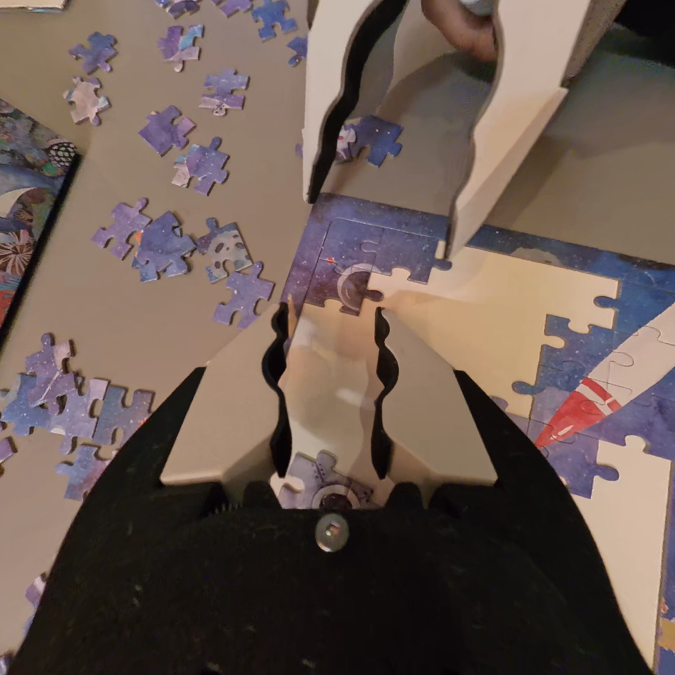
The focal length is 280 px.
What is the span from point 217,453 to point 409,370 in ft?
0.198

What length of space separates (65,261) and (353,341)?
0.622 ft

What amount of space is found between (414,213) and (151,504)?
0.173 m

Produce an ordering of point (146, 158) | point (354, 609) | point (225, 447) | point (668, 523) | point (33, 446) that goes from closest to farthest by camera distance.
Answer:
point (354, 609) < point (225, 447) < point (668, 523) < point (33, 446) < point (146, 158)

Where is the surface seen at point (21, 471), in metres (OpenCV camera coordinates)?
(-0.174, 0.074, 0.157)

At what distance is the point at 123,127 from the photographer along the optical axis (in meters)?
0.198

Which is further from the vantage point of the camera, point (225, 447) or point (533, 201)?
point (533, 201)

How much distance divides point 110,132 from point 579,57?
0.264 m

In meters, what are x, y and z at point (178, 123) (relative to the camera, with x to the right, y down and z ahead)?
(-0.110, -0.148, 0.197)

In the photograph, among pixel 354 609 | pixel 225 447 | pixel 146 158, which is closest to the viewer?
pixel 354 609

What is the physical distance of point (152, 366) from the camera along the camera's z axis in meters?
0.163

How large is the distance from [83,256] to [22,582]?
180mm

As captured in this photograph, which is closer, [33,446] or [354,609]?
[354,609]

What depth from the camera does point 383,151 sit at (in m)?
0.177

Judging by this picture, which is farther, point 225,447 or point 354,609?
point 225,447

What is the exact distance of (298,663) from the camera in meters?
0.037

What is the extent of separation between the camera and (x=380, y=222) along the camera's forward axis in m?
0.167

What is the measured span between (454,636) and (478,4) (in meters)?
0.212

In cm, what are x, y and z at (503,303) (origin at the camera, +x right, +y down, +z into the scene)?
(8.8, -1.8, 15.2)

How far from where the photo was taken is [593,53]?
0.176 metres

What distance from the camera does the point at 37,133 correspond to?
17.6cm

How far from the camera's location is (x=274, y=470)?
73mm

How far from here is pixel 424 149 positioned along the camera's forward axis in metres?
0.174
